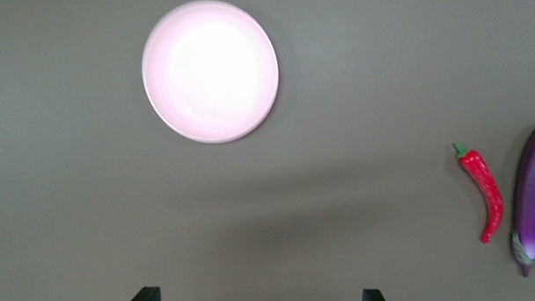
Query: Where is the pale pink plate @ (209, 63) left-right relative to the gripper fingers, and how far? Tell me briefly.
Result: For the pale pink plate @ (209, 63): 4.0 inches left.
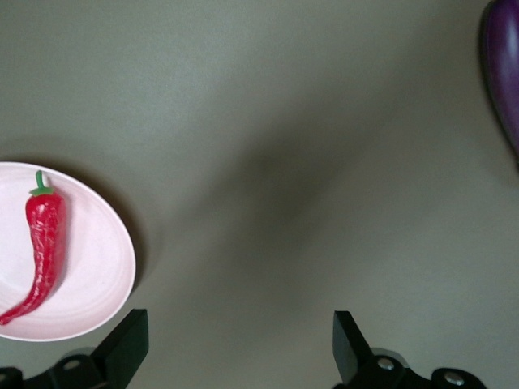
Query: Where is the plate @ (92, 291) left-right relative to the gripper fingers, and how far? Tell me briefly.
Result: For the plate @ (92, 291): 7.0 inches left.
